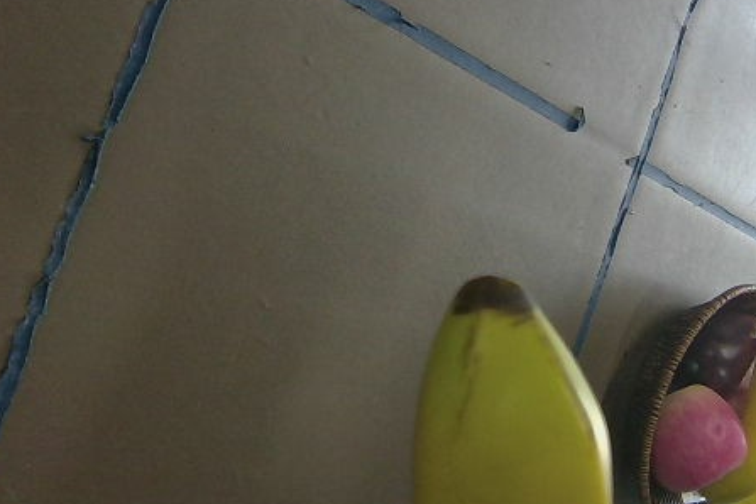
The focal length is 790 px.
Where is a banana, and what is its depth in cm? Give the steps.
Position in the image: (511, 430)
Endpoints: (418, 416), (601, 416)
Size in pixels = 601 − 418 = 183 px
Actual size ≈ 3.4 cm
Depth = focal length × actual size / size in pixels = 790 × 3.4 / 183 = 14.7 cm
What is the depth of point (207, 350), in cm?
38.2
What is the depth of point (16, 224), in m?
0.314
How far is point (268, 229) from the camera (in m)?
0.394
